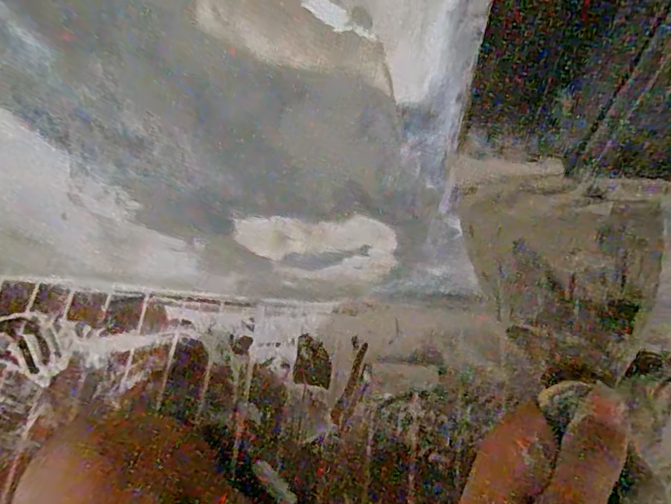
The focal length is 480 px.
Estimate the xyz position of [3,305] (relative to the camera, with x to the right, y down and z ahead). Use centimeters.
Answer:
(-32.4, 5.2, 48.8)

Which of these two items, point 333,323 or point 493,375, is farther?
point 333,323

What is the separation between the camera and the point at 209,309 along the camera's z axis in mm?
478

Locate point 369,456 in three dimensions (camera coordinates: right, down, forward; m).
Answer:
(0.030, 0.176, 0.415)

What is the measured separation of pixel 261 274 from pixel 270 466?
170 millimetres

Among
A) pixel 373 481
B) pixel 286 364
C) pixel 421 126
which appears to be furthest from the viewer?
pixel 286 364

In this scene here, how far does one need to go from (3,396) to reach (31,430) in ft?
0.137

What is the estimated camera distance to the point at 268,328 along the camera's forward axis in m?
0.467

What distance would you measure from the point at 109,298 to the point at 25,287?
0.284 feet

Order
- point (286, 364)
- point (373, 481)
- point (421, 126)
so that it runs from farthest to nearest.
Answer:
point (286, 364)
point (373, 481)
point (421, 126)

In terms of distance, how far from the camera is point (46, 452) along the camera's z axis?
0.439 metres

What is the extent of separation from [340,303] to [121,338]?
21.2 cm

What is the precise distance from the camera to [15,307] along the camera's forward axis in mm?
489

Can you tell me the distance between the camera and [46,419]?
44.9 centimetres

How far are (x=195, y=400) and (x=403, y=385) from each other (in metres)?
0.189

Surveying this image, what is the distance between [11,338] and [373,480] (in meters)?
0.366

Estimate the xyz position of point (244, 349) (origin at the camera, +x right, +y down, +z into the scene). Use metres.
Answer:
(-0.086, 0.092, 0.459)

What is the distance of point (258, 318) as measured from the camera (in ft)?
1.548

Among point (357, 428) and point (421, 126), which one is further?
point (357, 428)

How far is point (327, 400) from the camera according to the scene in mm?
440

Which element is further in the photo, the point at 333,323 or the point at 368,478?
the point at 333,323

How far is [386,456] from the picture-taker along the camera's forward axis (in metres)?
0.414

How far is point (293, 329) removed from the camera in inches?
18.28
